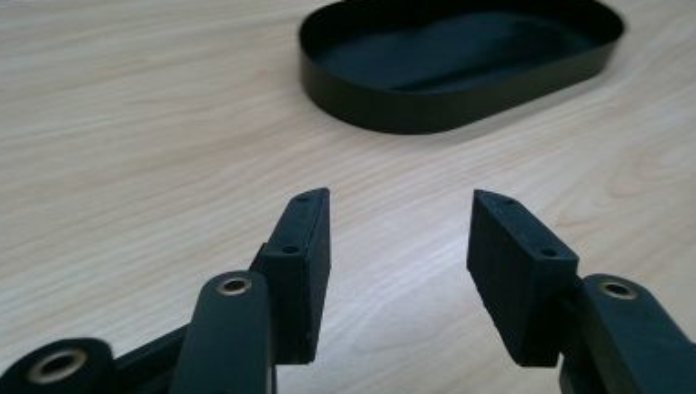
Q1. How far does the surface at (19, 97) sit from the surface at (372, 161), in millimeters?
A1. 247 mm

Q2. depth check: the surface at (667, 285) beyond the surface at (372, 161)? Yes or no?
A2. No

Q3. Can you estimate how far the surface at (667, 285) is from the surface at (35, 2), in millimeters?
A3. 547 mm

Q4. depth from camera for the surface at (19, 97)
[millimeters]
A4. 277 mm

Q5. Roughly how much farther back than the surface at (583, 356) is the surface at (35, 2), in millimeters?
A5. 325 mm

